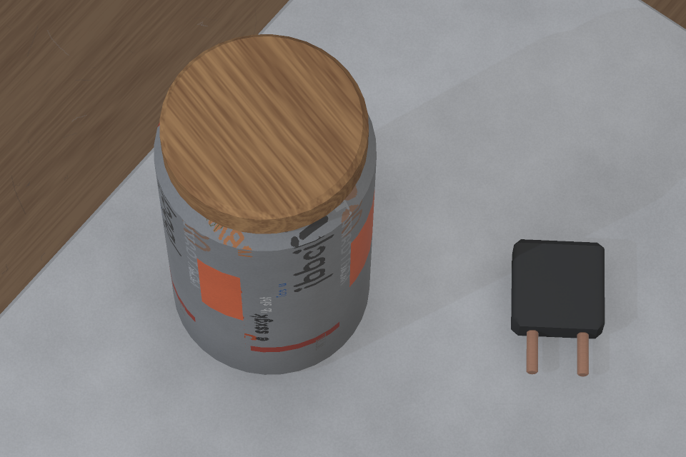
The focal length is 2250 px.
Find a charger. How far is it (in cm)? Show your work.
Position in the image: (557, 295)
Endpoints: (511, 307), (604, 308)
Apparent size = √((604 - 511)² + (308 - 307)²) = 93 px
Physical size ≈ 3.5 cm
Depth = focal length · physical size / apparent size = 2250 · 3.5 / 93 = 84.7 cm
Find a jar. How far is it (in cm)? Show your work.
Position in the image: (267, 202)
Endpoints: (160, 204), (373, 204)
Apparent size = 373 - 160 = 213 px
Physical size ≈ 7.2 cm
Depth = focal length · physical size / apparent size = 2250 · 7.2 / 213 = 76.1 cm
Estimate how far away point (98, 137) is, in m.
1.667
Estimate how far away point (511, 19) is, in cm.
91.3
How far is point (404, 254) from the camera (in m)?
0.868
